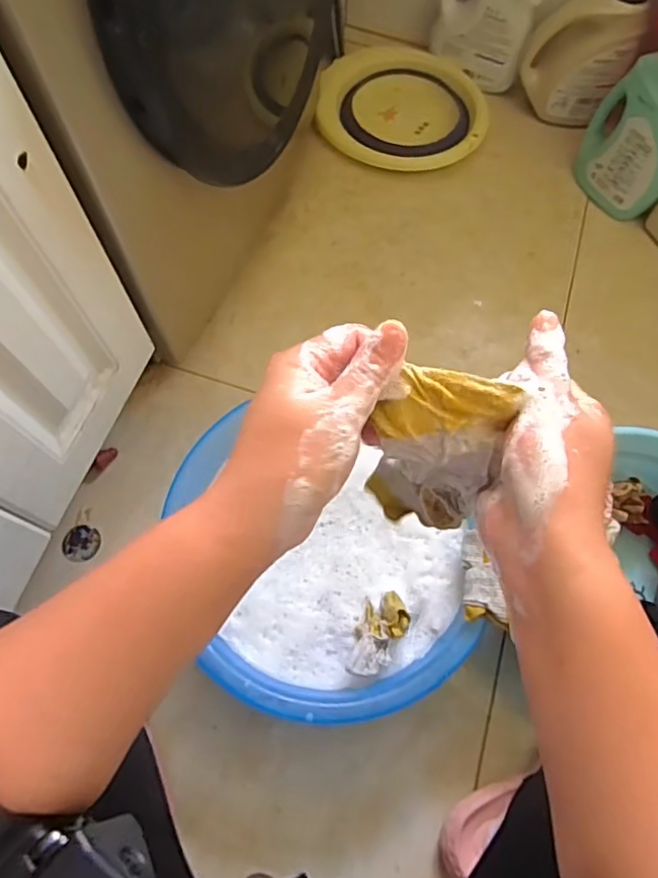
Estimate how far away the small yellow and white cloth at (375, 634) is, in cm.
61.4
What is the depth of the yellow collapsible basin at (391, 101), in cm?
105.6
